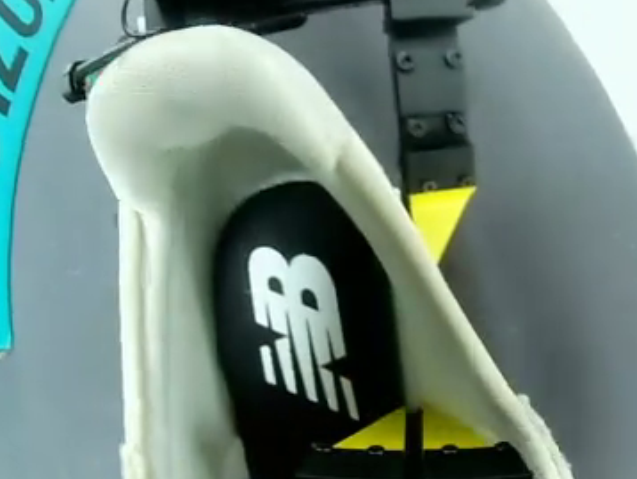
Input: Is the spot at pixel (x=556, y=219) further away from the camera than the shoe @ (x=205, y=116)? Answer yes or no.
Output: yes
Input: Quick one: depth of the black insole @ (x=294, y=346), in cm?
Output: 12.0 cm
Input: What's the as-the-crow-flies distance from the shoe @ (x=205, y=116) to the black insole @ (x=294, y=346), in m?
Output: 0.078 m
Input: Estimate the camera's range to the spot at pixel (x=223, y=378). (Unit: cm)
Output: 12.2 cm
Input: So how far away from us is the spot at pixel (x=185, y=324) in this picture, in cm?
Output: 10.3 cm
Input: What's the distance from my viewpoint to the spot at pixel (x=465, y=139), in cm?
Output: 10.1 cm
